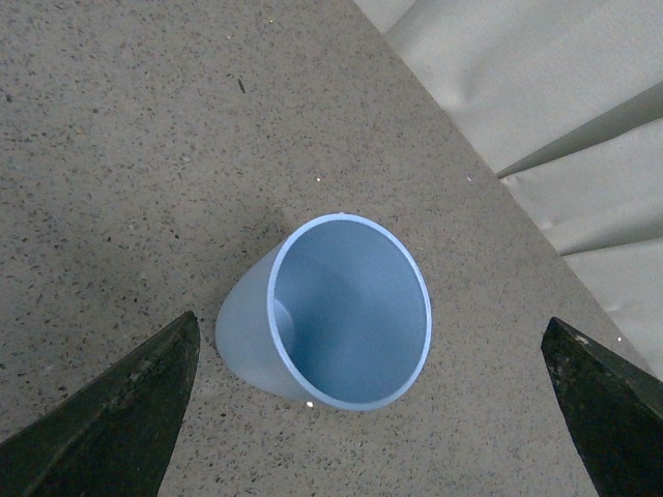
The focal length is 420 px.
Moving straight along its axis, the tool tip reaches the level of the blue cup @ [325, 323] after 0.108 m.
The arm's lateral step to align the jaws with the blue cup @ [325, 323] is 0.012 m to the left.
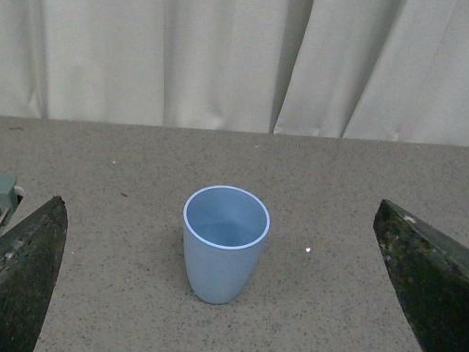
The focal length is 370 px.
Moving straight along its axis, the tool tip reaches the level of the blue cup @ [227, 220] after 0.221 m.
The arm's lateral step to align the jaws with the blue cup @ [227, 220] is 0.038 m to the right.
